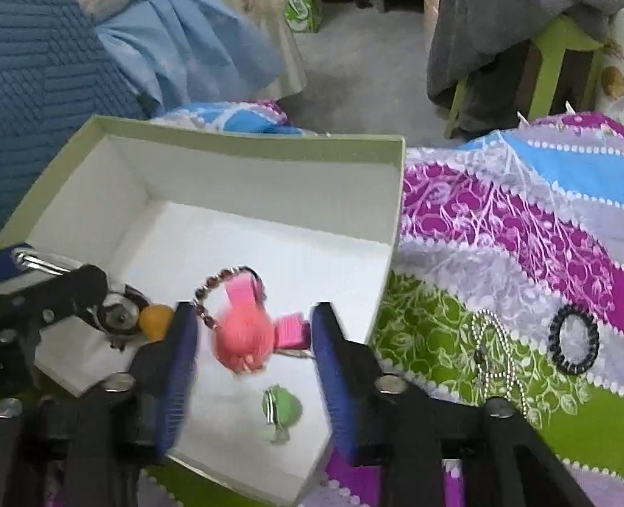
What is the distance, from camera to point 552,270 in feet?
0.842

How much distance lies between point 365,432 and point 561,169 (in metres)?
0.346

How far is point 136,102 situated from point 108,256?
0.611 ft

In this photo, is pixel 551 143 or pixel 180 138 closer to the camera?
pixel 180 138

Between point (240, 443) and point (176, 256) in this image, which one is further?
point (176, 256)

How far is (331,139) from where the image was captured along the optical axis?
19.5cm

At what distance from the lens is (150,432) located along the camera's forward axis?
0.217 ft

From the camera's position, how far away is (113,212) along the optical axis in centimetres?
29.8

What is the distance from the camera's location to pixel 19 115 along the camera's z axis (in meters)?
0.236

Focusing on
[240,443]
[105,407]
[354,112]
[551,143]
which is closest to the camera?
[105,407]

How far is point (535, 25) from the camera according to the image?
1.482 feet

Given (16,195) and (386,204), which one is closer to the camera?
(386,204)

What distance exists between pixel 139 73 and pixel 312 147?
0.279 metres

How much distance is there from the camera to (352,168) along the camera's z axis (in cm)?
20.9

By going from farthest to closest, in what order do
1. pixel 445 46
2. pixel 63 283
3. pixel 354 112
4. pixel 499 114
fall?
pixel 354 112
pixel 499 114
pixel 445 46
pixel 63 283

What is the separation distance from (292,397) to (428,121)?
0.913 meters

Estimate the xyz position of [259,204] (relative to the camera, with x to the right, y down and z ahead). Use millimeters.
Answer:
(-40, -37, 282)

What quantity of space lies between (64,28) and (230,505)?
1.372 ft

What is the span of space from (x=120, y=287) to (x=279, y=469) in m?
0.182

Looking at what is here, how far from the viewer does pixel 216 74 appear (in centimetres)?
50.3

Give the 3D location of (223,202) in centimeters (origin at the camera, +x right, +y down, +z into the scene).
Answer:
(-7.2, -4.2, 29.8)

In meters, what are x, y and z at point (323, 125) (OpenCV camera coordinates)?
(0.039, -0.347, 0.983)

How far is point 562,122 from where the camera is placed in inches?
13.68
